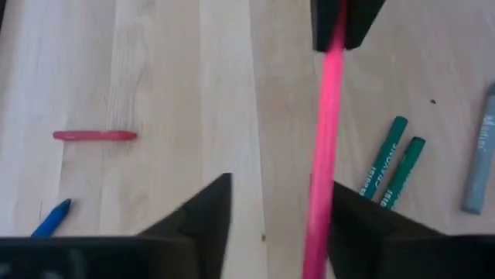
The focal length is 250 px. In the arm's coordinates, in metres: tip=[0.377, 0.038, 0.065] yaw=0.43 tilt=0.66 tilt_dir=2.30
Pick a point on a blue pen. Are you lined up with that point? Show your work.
Blue pen: pixel (56, 217)
Where the gripper would land if it went straight down: (286, 195)
Offset right in the picture ≈ -0.195 m
Offset up in the picture ≈ -0.016 m
Picture right, in the arm's axes = (cos(yaw), sin(yaw)) = (cos(0.43), sin(0.43)) = (0.909, 0.417)
Picture up, in the arm's axes = (-sin(yaw), cos(yaw)) = (-0.417, 0.909)
Move = offset right × picture right + offset up × picture up = -0.195 × (0.909, 0.417) + (-0.016) × (-0.417, 0.909) = (-0.171, -0.096) m
Goal = tip + move = (0.377, 0.038) + (-0.171, -0.096) = (0.206, -0.058) m
Distance to move = √((-0.171)² + (-0.096)²) = 0.196 m
Lined up (within 0.02 m)? 0.196 ≥ 0.02, so no
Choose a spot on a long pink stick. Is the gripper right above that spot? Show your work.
Long pink stick: pixel (327, 128)
Where the gripper would land if it went straight down: (286, 195)
Offset right in the picture ≈ 0.022 m
Offset up in the picture ≈ 0.015 m
Picture right, in the arm's axes = (cos(yaw), sin(yaw)) = (cos(0.43), sin(0.43)) = (0.909, 0.417)
Picture up, in the arm's axes = (-sin(yaw), cos(yaw)) = (-0.417, 0.909)
Move = offset right × picture right + offset up × picture up = 0.022 × (0.909, 0.417) + 0.015 × (-0.417, 0.909) = (0.014, 0.023) m
Goal = tip + move = (0.377, 0.038) + (0.014, 0.023) = (0.391, 0.061) m
Distance to move = √(0.014² + 0.023²) = 0.027 m
Lined up (within 0.02 m)? 0.027 ≥ 0.02, so no
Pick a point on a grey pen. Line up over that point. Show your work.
Grey pen: pixel (478, 175)
Where the gripper would land if it went straight down: (286, 195)
Offset right in the picture ≈ 0.117 m
Offset up in the picture ≈ 0.010 m
Picture right, in the arm's axes = (cos(yaw), sin(yaw)) = (cos(0.43), sin(0.43)) = (0.909, 0.417)
Picture up, in the arm's axes = (-sin(yaw), cos(yaw)) = (-0.417, 0.909)
Move = offset right × picture right + offset up × picture up = 0.117 × (0.909, 0.417) + 0.010 × (-0.417, 0.909) = (0.102, 0.058) m
Goal = tip + move = (0.377, 0.038) + (0.102, 0.058) = (0.479, 0.096) m
Distance to move = √(0.102² + 0.058²) = 0.117 m
Lined up before the move (within 0.02 m)? 0.117 ≥ 0.02, so no
